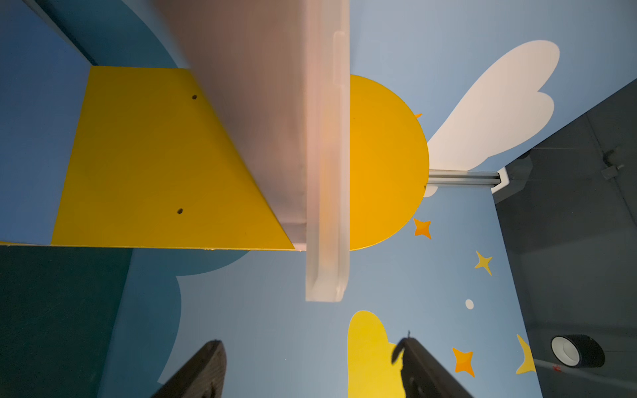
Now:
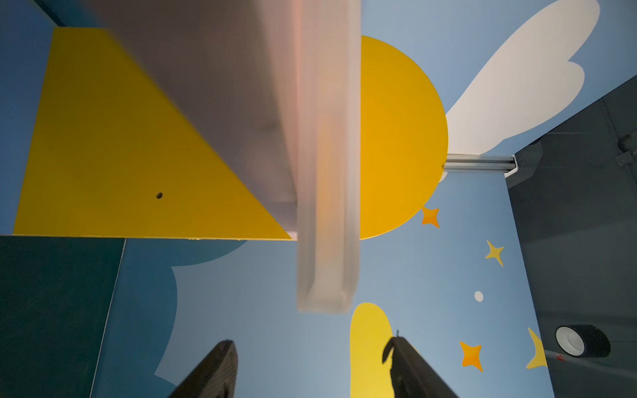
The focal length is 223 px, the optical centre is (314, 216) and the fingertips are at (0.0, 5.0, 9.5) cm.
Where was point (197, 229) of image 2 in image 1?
[213, 240]
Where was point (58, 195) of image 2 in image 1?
[90, 210]
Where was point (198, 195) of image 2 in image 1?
[214, 210]
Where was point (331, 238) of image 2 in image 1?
[329, 241]
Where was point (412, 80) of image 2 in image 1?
[395, 113]
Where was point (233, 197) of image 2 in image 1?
[248, 211]
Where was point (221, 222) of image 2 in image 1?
[233, 233]
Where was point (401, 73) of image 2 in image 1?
[386, 107]
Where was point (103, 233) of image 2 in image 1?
[129, 244]
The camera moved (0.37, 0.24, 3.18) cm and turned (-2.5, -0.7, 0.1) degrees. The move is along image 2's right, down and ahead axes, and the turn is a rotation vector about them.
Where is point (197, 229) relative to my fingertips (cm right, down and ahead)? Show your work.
In image 1: (213, 240)
Lens distortion: small
Corrected for the turn = (213, 240) rotated by (2.5, 0.7, -0.1) degrees = (217, 230)
Disparity in x = 217 - 197 = 20 px
Pixels from centre = 217 - 314 = -97 px
Depth = (focal length * move right - pixels from centre * move ahead) / disparity = (223 * 0.37 - (-97) * 3.18) / 20 = (82.51 - (-308.46)) / 20 = 390.97 / 20 = 19.5 cm
Right of the camera = (x - centre x) * depth / focal length = (197 - 314) * 19.5 / 223 = -10.2 cm
Down from the camera = (y - centre y) * depth / focal length = (229 - 216) * 19.5 / 223 = 1.1 cm
From the fingertips = (right, down, depth) - fingertips = (-10.2, 1.1, 19.5) - (0.0, 5.0, 9.5) = (-10.2, -3.9, 10.0) cm
If I closed now, would that point be between the fingertips? no
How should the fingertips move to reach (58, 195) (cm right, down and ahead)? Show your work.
In image 1: (90, 210)
Lens distortion: small
Corrected for the turn = (90, 210) rotated by (2.5, 0.7, -0.1) degrees = (95, 201)
Disparity in x = 95 - 58 = 37 px
Pixels from centre = 95 - 314 = -219 px
Depth = (focal length * move right - pixels from centre * move ahead) / disparity = (223 * 0.37 - (-219) * 3.18) / 37 = (82.51 - (-696.42)) / 37 = 778.93 / 37 = 21.1 cm
Right of the camera = (x - centre x) * depth / focal length = (58 - 314) * 21.1 / 223 = -24.2 cm
Down from the camera = (y - centre y) * depth / focal length = (195 - 216) * 21.1 / 223 = -2.0 cm
From the fingertips = (right, down, depth) - fingertips = (-24.2, -2.0, 21.1) - (0.0, 5.0, 9.5) = (-24.2, -7.0, 11.6) cm
If I closed now, would that point be between the fingertips? no
